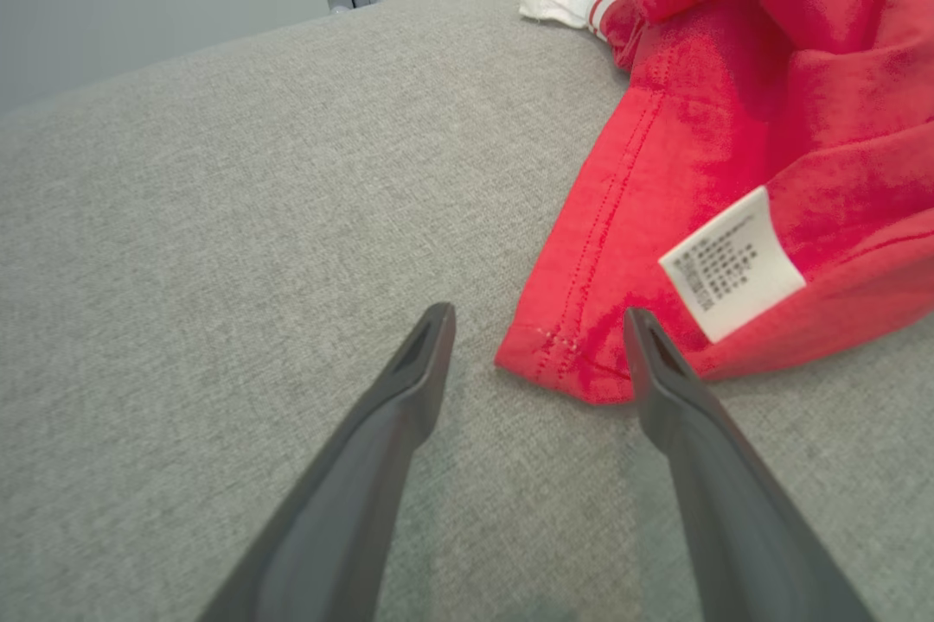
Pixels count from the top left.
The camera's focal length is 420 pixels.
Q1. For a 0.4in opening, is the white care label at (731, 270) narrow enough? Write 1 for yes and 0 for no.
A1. 0

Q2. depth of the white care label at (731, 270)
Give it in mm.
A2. Its depth is about 98mm.

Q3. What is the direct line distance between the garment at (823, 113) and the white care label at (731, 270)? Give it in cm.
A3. It comes to 6.9cm.

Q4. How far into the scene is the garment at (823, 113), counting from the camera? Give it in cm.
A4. It's 12.3cm away.

